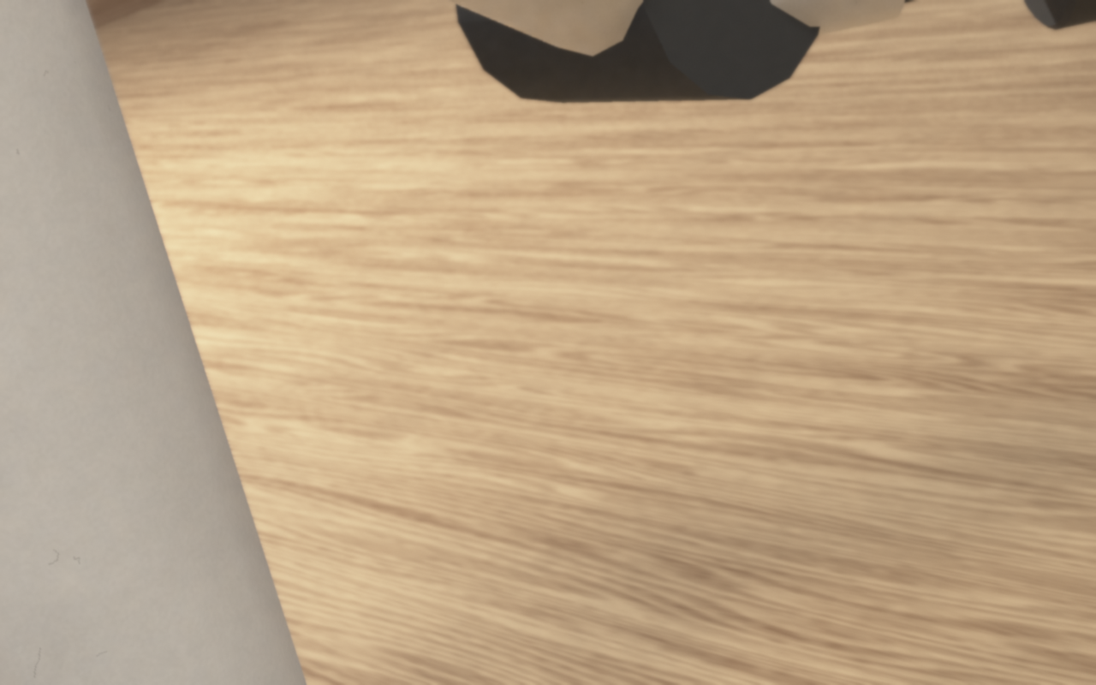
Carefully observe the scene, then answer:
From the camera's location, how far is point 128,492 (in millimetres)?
257

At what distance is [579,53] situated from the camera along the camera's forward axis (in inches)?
19.84

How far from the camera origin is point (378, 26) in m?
2.409

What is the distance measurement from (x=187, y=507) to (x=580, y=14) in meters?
0.229

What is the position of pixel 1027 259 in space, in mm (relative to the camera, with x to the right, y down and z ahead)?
(264, -46, 1011)

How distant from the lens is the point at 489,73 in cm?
54.1

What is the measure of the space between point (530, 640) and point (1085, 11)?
0.375 m

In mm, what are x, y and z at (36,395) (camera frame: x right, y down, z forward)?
(-69, 7, 248)

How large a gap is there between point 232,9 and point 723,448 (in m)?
2.260

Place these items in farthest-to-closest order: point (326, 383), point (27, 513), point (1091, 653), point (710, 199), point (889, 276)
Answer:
point (710, 199) > point (326, 383) > point (889, 276) > point (1091, 653) > point (27, 513)

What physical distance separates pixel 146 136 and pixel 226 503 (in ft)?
6.317

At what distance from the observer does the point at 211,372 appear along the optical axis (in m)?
1.236

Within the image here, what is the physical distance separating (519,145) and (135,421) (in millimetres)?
1337

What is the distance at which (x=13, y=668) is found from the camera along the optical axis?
0.844ft

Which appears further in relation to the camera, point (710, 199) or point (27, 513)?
point (710, 199)

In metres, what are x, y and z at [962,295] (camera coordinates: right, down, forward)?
(0.224, -0.025, 0.988)

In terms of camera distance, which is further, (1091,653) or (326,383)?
(326,383)

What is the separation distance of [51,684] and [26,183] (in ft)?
0.233

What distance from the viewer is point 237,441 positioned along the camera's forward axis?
109.8cm

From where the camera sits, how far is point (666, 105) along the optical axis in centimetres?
156.6

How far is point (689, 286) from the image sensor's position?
3.693 ft

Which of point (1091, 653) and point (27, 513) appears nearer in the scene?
point (27, 513)

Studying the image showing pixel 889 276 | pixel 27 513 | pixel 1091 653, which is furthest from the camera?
pixel 889 276
